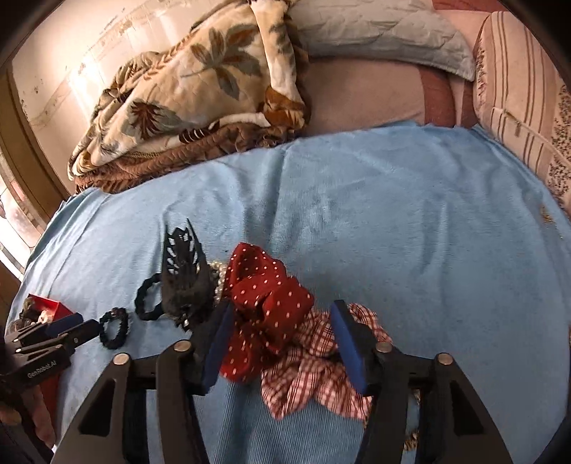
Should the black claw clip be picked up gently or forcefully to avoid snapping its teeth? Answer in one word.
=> Gently
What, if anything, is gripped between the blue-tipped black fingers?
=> Nothing that can be seen
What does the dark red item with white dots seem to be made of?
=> It seems to be made of soft fabric.
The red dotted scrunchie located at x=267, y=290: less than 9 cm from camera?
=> No.
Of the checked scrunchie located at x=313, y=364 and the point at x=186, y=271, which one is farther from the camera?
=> The point at x=186, y=271.
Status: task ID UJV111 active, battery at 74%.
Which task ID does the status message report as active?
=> The active task ID is UJV111.
